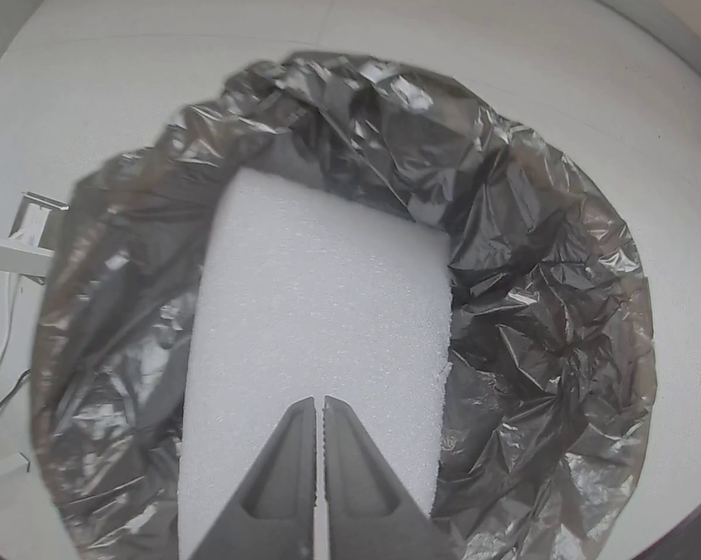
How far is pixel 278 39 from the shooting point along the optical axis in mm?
352

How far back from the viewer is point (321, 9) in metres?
0.363

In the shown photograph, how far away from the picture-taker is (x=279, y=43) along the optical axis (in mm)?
352

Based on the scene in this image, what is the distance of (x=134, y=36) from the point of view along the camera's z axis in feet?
1.095

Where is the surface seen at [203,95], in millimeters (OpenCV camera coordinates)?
(-198, -249, 338)

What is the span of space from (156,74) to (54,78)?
24.4 centimetres

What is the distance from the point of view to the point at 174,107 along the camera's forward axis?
0.333m

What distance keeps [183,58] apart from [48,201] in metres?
0.297

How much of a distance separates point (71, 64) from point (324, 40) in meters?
0.466

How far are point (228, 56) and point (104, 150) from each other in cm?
22.7

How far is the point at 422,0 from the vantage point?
0.381m

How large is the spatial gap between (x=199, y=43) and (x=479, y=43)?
442mm

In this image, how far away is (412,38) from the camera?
37.0cm

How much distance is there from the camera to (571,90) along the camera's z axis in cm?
39.0

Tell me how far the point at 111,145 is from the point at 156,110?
3.24 inches

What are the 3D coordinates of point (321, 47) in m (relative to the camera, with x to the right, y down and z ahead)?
(-0.034, -0.333, 0.361)

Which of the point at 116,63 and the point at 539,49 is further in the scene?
the point at 539,49

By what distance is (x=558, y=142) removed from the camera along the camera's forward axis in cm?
37.6

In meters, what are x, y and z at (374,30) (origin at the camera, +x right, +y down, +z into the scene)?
(0.046, -0.367, 0.366)
